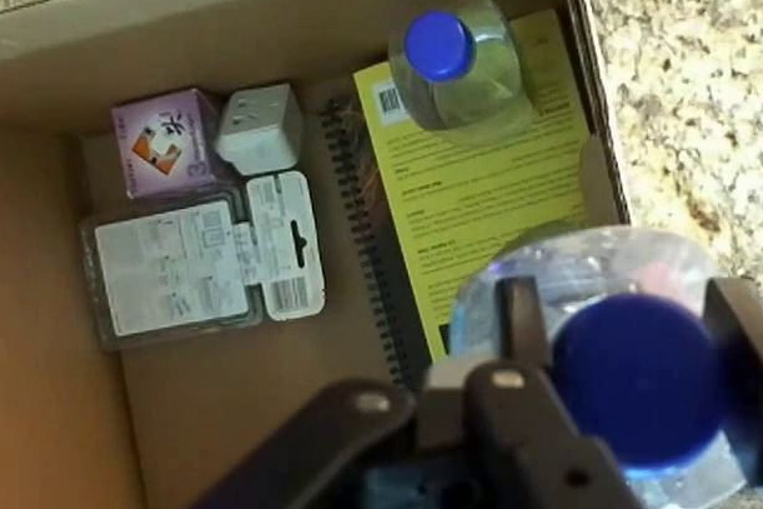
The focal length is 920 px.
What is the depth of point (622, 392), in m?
0.153
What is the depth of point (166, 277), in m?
0.645
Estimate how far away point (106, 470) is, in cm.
63.5
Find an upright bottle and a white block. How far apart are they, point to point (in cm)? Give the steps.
Upright bottle: at (483, 90), depth ≈ 44.3 cm
White block: at (262, 133), depth ≈ 59.3 cm
Difference in the image plane ≈ 14.0 cm
Depth difference = 59.3 - 44.3 = 15.0 cm
Total distance = sqrt(difference in the image plane^2 + depth difference^2) = sqrt(14.0^2 + 15.0^2) = 20.5 cm
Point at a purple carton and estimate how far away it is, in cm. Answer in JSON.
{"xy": [164, 144], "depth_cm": 59.5}
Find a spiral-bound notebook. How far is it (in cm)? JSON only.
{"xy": [472, 203], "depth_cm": 59.1}
